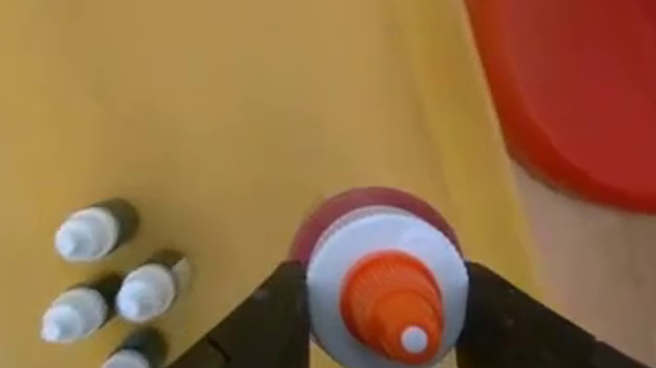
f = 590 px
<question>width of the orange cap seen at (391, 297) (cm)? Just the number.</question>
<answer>1.6</answer>
